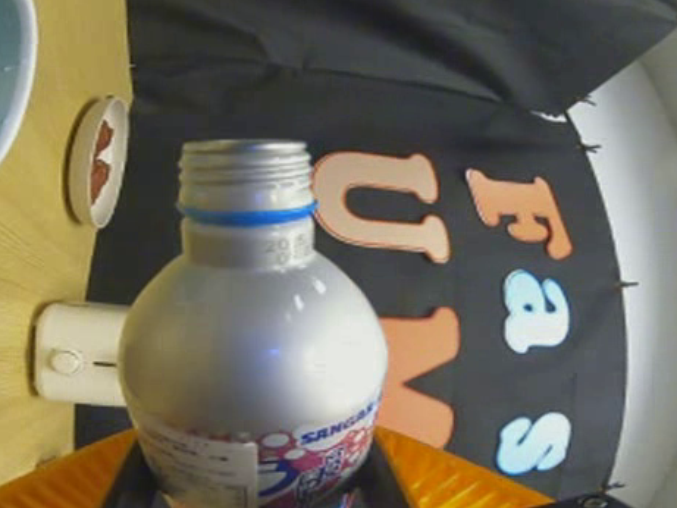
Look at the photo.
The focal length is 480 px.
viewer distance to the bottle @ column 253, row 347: 90 millimetres.
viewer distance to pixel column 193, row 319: 92 millimetres.
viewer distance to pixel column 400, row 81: 1010 millimetres.
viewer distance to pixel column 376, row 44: 898 millimetres.
